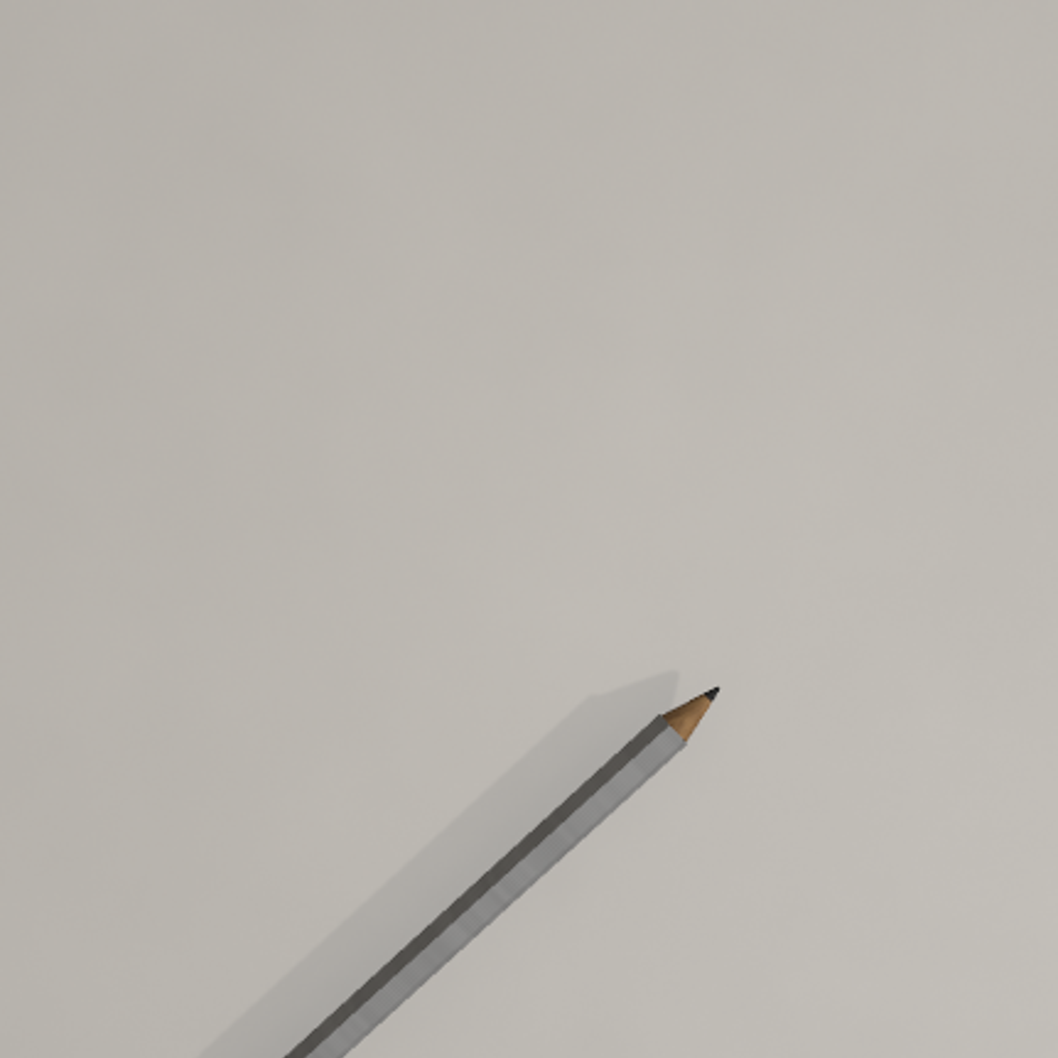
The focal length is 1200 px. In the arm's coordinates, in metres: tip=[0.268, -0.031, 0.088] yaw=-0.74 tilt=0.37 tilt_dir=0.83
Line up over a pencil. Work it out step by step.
Pencil: pixel (462, 921)
Where the gripper would land: (481, 739)
Gap right in the picture ~ -0.004 m
Gap up in the picture ~ -0.031 m
Picture right, in the arm's axes = (cos(yaw), sin(yaw)) = (cos(-0.74), sin(-0.74)) = (0.738, -0.674)
Picture up, in the arm's axes = (-sin(yaw), cos(yaw)) = (0.674, 0.738)
Move = gap right * picture right + gap up * picture up = -0.004 * (0.738, -0.674) + (-0.031) * (0.674, 0.738) = (-0.024, -0.020) m
Target = tip + move = (0.268, -0.031) + (-0.024, -0.020) = (0.244, -0.051) m
Length of the move = sqrt((-0.024)**2 + (-0.020)**2) = 0.031 m
Already lined up (within 0.02 m)? 0.031 >= 0.02, so no
